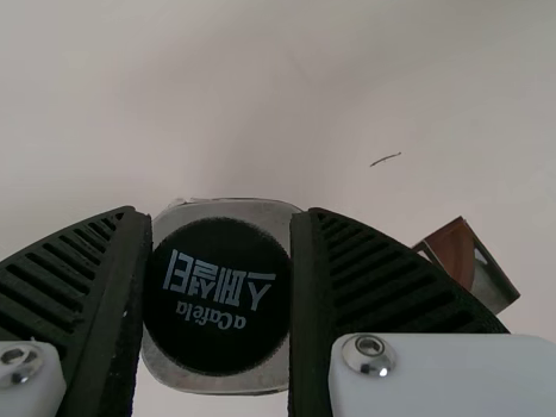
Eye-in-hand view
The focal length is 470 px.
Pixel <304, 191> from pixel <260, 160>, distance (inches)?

1.4

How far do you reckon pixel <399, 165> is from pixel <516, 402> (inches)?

9.9

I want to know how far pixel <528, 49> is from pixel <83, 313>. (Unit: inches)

13.9

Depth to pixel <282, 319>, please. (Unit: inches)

4.4

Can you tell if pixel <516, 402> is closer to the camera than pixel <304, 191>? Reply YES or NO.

YES

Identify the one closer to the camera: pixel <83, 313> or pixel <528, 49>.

pixel <83, 313>

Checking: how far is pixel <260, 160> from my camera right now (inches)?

11.8

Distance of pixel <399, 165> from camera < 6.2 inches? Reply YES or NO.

NO

